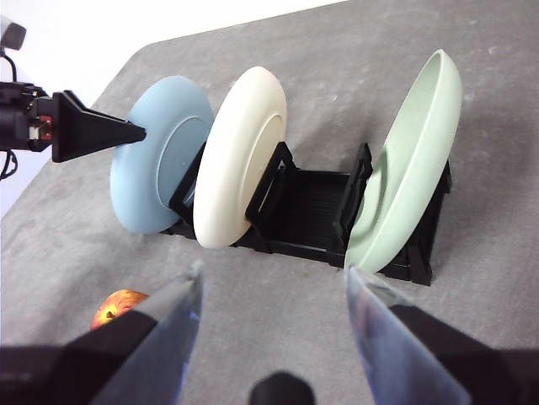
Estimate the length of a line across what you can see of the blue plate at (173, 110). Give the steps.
Real size ~ 19.0 cm
Edges: (131, 230), (184, 78)
Size in pixels = sqrt((184 - 131)**2 + (230 - 78)**2) = 161 px
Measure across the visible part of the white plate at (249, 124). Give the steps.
Real size ~ 18.0 cm
Edges: (203, 246), (271, 73)
Size in pixels = sqrt((271 - 203)**2 + (246 - 73)**2) = 186 px
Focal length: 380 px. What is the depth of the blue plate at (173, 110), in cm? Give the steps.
Depth = focal length * real size / size in pixels = 380 * 19.0 / 161 = 44.8 cm
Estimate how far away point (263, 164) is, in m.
0.406
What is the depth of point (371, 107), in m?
0.522
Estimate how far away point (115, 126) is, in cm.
38.1
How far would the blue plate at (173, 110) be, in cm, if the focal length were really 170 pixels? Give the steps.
Depth = focal length * real size / size in pixels = 170 * 19.0 / 161 = 20.1 cm
